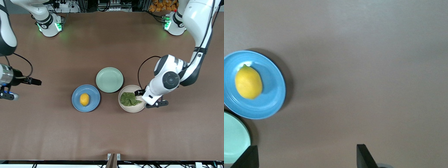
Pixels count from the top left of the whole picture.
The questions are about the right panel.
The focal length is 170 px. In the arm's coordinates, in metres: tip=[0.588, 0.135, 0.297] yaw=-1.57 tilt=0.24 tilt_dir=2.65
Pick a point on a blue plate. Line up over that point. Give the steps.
Blue plate: pixel (272, 98)
Going straight down, the gripper lands at: (326, 71)
Offset right in the picture ≈ -0.152 m
Offset up in the picture ≈ -0.078 m
Picture right, in the arm's axes = (cos(yaw), sin(yaw)) = (cos(-1.57), sin(-1.57)) = (0.001, -1.000)
Picture up, in the arm's axes = (-sin(yaw), cos(yaw)) = (1.000, 0.001)
Move = offset right * picture right + offset up * picture up = -0.152 * (0.001, -1.000) + (-0.078) * (1.000, 0.001) = (-0.078, 0.152) m
Goal = tip + move = (0.588, 0.135) + (-0.078, 0.152) = (0.510, 0.287) m
Length of the move = sqrt((-0.078)^2 + 0.152^2) = 0.171 m
Lined up before the move (within 0.02 m)? 0.171 >= 0.02, so no
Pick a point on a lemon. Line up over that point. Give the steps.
Lemon: pixel (249, 82)
Going straight down, the gripper lands at: (326, 71)
Offset right in the picture ≈ -0.187 m
Offset up in the picture ≈ -0.014 m
Picture right, in the arm's axes = (cos(yaw), sin(yaw)) = (cos(-1.57), sin(-1.57)) = (0.001, -1.000)
Picture up, in the arm's axes = (-sin(yaw), cos(yaw)) = (1.000, 0.001)
Move = offset right * picture right + offset up * picture up = -0.187 * (0.001, -1.000) + (-0.014) * (1.000, 0.001) = (-0.014, 0.187) m
Goal = tip + move = (0.588, 0.135) + (-0.014, 0.187) = (0.574, 0.322) m
Length of the move = sqrt((-0.014)^2 + 0.187^2) = 0.188 m
Lined up before the move (within 0.02 m)? 0.188 >= 0.02, so no
